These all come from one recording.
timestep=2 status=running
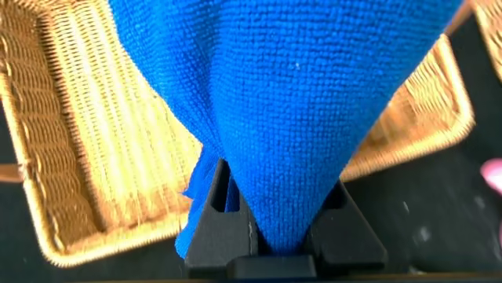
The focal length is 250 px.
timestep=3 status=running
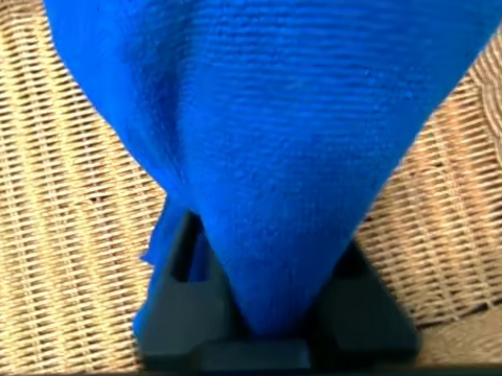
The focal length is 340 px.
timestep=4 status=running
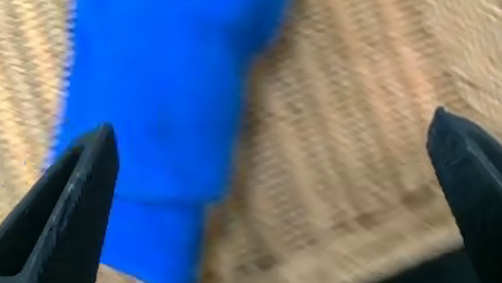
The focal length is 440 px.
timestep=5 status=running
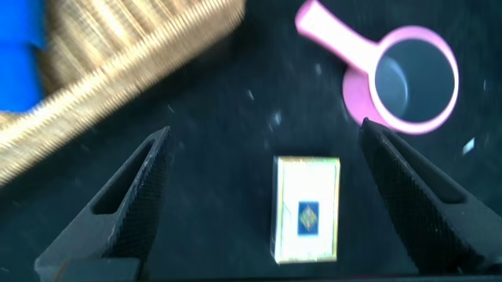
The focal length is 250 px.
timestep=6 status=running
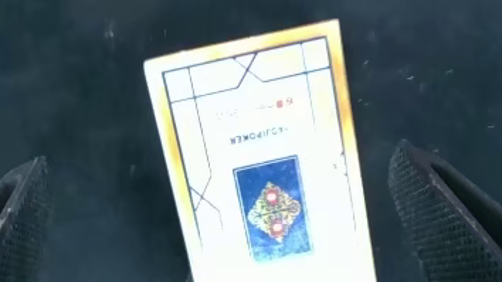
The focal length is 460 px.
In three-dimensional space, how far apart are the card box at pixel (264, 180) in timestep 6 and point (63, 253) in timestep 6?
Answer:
0.07m.
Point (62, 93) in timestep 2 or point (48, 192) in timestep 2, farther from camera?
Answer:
Point (62, 93) in timestep 2.
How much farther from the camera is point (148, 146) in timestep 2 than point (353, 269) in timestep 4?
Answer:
0.10m.
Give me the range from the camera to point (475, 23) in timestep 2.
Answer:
0.28m.
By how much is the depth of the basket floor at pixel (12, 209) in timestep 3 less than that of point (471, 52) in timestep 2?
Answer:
0.07m.
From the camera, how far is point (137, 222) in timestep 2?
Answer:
0.29m.
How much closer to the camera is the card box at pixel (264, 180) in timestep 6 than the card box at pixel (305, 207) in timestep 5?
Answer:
0.09m.
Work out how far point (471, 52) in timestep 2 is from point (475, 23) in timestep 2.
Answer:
0.03m.
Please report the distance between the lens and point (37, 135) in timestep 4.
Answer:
0.24m.
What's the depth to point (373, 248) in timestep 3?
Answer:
0.23m.
